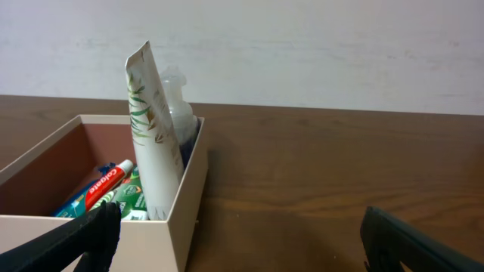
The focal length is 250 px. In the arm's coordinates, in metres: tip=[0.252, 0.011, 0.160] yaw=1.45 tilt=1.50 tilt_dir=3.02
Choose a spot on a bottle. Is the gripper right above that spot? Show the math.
Bottle: at (174, 79)
Going straight down, the gripper lands: below the picture
Offset right in the picture ≈ -0.073 m
Offset up in the picture ≈ 0.203 m
Picture right, in the arm's axes = (cos(yaw), sin(yaw)) = (cos(1.45), sin(1.45)) = (0.121, 0.993)
Picture up, in the arm's axes = (-sin(yaw), cos(yaw)) = (-0.993, 0.121)
Move = offset right * picture right + offset up * picture up = -0.073 * (0.121, 0.993) + 0.203 * (-0.993, 0.121) = (-0.210, -0.048) m
Goal = tip + move = (0.252, 0.011) + (-0.210, -0.048) = (0.042, -0.037) m
Distance to move = sqrt((-0.210)^2 + (-0.048)^2) = 0.215 m
Lined up (within 0.02 m)? 0.215 >= 0.02, so no
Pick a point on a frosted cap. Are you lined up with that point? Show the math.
Frosted cap: at (125, 165)
Going straight down, the gripper lands: below the picture
Offset right in the picture ≈ -0.181 m
Offset up in the picture ≈ 0.238 m
Picture right, in the arm's axes = (cos(yaw), sin(yaw)) = (cos(1.45), sin(1.45)) = (0.121, 0.993)
Picture up, in the arm's axes = (-sin(yaw), cos(yaw)) = (-0.993, 0.121)
Move = offset right * picture right + offset up * picture up = -0.181 * (0.121, 0.993) + 0.238 * (-0.993, 0.121) = (-0.258, -0.151) m
Goal = tip + move = (0.252, 0.011) + (-0.258, -0.151) = (-0.006, -0.140) m
Distance to move = sqrt((-0.258)^2 + (-0.151)^2) = 0.299 m
Lined up (within 0.02 m)? 0.299 >= 0.02, so no
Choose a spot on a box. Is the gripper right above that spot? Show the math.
Box: at (51, 171)
Going straight down, the gripper lands: below the picture
Offset right in the picture ≈ -0.245 m
Offset up in the picture ≈ 0.183 m
Picture right, in the arm's axes = (cos(yaw), sin(yaw)) = (cos(1.45), sin(1.45)) = (0.121, 0.993)
Picture up, in the arm's axes = (-sin(yaw), cos(yaw)) = (-0.993, 0.121)
Move = offset right * picture right + offset up * picture up = -0.245 * (0.121, 0.993) + 0.183 * (-0.993, 0.121) = (-0.211, -0.221) m
Goal = tip + move = (0.252, 0.011) + (-0.211, -0.221) = (0.041, -0.210) m
Distance to move = sqrt((-0.211)^2 + (-0.221)^2) = 0.306 m
Lined up (within 0.02 m)? 0.306 >= 0.02, so no
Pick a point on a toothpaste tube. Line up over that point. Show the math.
Toothpaste tube: at (104, 184)
Going straight down, the gripper lands: below the picture
Offset right in the picture ≈ -0.193 m
Offset up in the picture ≈ 0.197 m
Picture right, in the arm's axes = (cos(yaw), sin(yaw)) = (cos(1.45), sin(1.45)) = (0.121, 0.993)
Picture up, in the arm's axes = (-sin(yaw), cos(yaw)) = (-0.993, 0.121)
Move = offset right * picture right + offset up * picture up = -0.193 * (0.121, 0.993) + 0.197 * (-0.993, 0.121) = (-0.219, -0.168) m
Goal = tip + move = (0.252, 0.011) + (-0.219, -0.168) = (0.033, -0.157) m
Distance to move = sqrt((-0.219)^2 + (-0.168)^2) = 0.276 m
Lined up before moving (within 0.02 m)? 0.276 >= 0.02, so no
